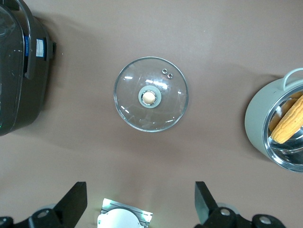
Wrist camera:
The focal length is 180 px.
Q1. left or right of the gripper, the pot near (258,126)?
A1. Right.

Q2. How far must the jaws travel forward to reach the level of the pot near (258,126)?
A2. 323mm.

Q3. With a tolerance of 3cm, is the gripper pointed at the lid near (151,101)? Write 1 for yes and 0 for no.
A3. 0

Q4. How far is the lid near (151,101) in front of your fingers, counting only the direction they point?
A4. 384mm.

